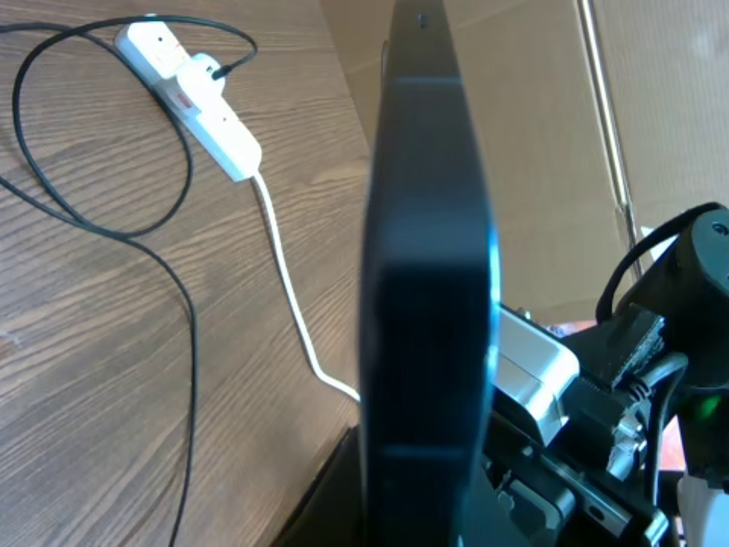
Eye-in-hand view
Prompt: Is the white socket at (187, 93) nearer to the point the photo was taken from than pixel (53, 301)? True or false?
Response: False.

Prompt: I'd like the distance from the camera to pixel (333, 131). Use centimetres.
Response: 89.5 centimetres.

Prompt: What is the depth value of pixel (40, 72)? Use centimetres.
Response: 45.5 centimetres.

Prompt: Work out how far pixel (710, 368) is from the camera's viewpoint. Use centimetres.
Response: 19.6 centimetres.

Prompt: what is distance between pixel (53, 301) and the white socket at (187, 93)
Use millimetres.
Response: 253 millimetres.

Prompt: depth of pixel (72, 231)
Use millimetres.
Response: 454 millimetres.

